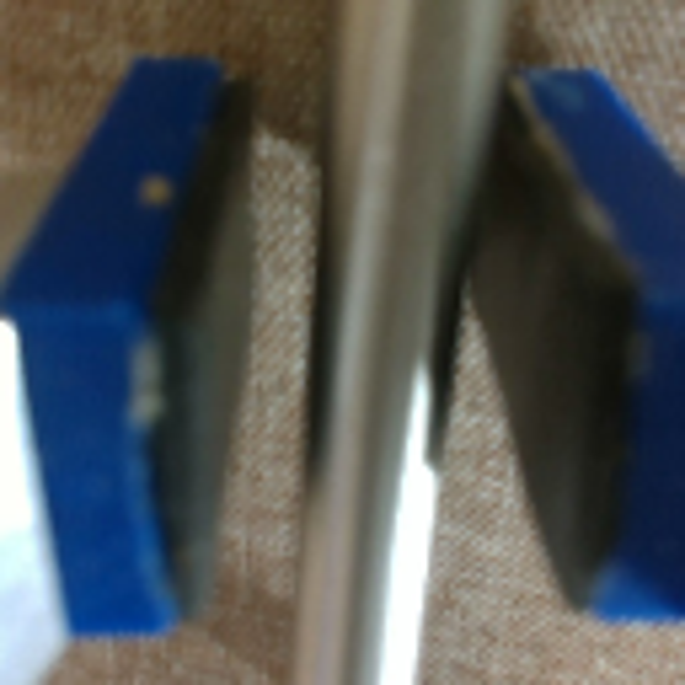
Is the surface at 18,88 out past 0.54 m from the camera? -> No
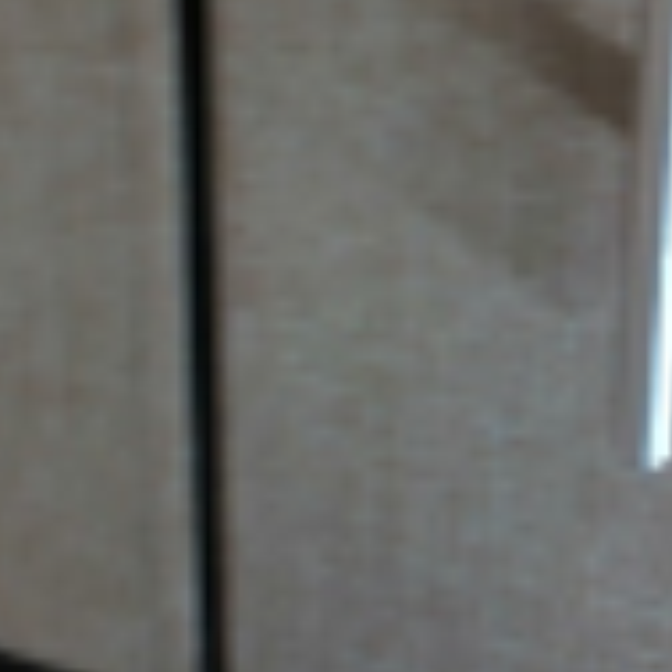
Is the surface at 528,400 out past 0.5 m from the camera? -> No
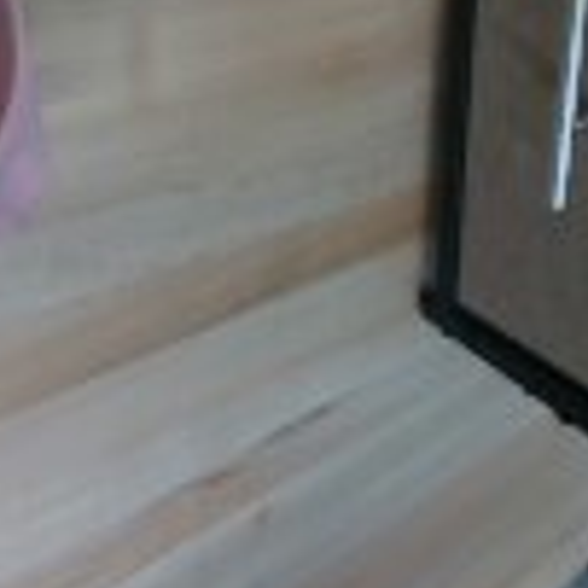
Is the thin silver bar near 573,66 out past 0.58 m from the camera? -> No
